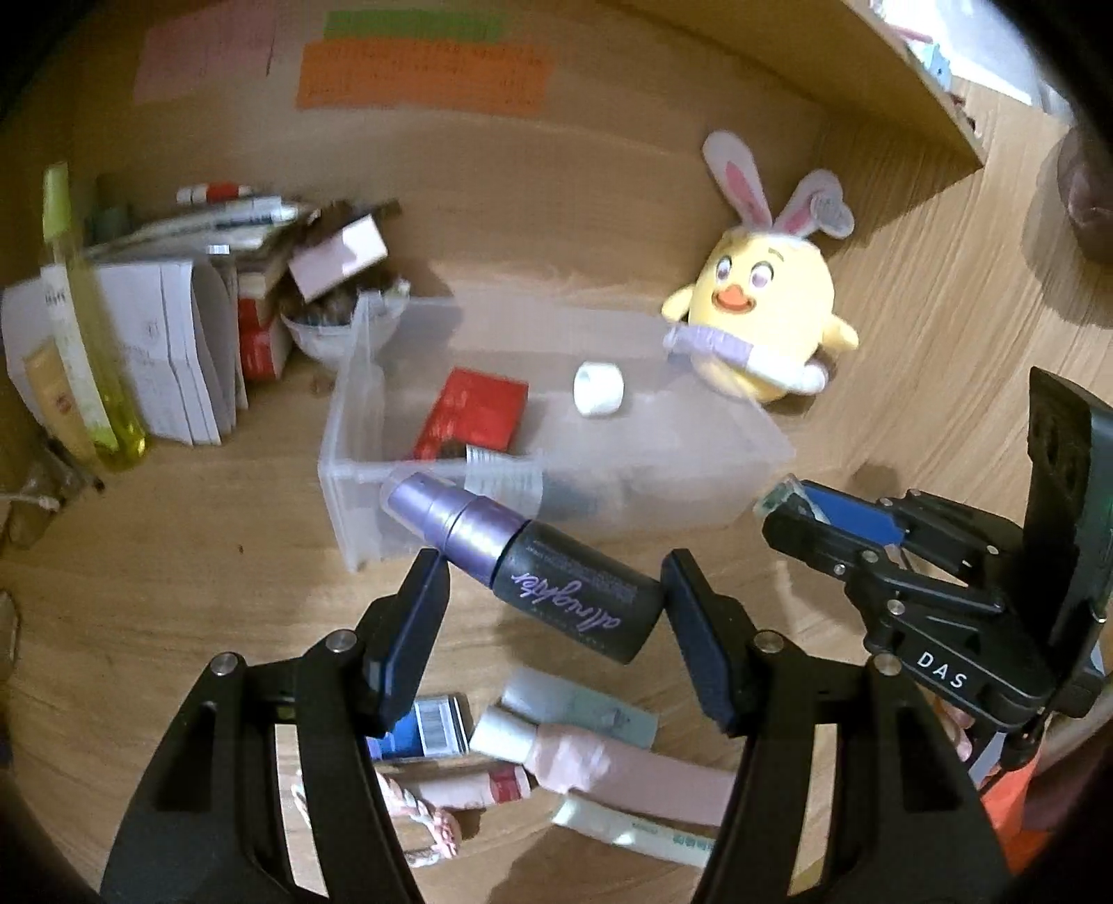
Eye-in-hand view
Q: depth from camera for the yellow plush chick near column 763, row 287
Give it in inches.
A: 13.1
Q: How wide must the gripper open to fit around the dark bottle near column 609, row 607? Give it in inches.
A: 0.9
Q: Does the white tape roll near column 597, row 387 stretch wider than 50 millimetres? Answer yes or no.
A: No
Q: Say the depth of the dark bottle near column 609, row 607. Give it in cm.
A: 10.4
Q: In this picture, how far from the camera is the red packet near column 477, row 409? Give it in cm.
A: 27.6
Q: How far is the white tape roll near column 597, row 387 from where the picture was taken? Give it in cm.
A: 31.5
